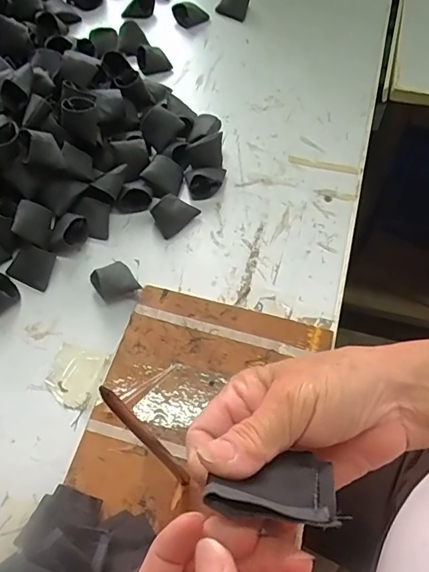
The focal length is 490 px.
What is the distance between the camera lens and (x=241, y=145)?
55.3 cm

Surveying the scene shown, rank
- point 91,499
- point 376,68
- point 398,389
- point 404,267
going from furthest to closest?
point 404,267
point 376,68
point 91,499
point 398,389

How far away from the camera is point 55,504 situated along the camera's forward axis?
0.355m

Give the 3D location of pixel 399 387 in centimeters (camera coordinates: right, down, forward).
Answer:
(8.8, 4.8, 23.1)

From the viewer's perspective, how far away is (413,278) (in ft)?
3.396

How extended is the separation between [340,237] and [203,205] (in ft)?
0.471

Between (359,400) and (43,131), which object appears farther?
(43,131)

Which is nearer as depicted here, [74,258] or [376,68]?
[74,258]

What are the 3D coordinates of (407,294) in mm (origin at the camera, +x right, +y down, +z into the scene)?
(427, 18, 1073)

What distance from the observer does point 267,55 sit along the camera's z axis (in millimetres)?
631

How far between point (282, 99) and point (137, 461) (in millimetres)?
441

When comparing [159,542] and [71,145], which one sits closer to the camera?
[159,542]

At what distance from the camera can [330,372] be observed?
0.228m

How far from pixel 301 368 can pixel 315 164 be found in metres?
0.357

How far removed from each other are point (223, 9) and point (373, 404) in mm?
622

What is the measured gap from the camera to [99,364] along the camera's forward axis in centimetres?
43.0

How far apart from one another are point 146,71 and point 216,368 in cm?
40.3

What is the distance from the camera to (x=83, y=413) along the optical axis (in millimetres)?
408

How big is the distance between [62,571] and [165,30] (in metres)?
0.640

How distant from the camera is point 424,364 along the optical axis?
24.0 centimetres

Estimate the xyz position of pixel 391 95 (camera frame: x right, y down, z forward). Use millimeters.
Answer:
(215, -231, 594)

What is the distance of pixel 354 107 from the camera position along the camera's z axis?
57.5cm

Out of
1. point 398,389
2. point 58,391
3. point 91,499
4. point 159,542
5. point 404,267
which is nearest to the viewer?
point 159,542
